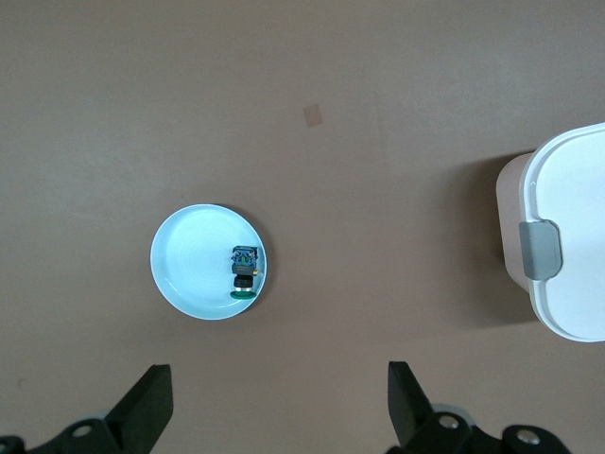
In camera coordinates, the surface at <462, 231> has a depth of 55 cm.
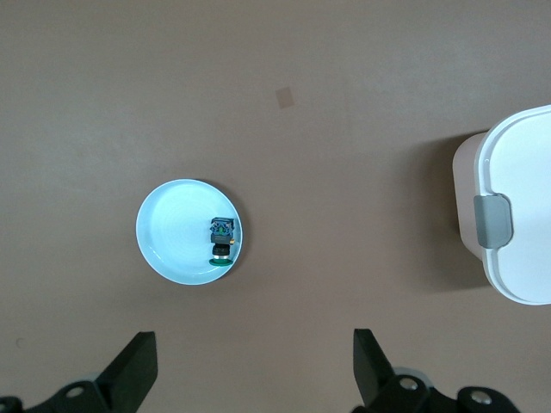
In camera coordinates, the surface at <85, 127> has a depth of 57 cm.
